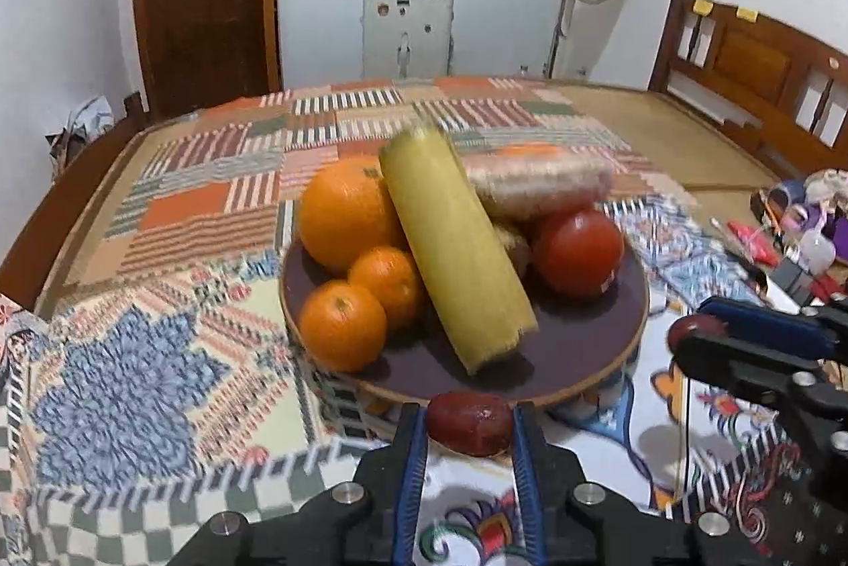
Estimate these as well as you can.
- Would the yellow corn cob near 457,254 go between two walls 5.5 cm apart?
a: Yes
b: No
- a
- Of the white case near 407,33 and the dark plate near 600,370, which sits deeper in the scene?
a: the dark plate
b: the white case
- b
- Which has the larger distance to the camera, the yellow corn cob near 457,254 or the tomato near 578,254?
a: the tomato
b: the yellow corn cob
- a
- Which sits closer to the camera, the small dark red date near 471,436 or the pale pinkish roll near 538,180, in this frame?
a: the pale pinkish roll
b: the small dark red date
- b
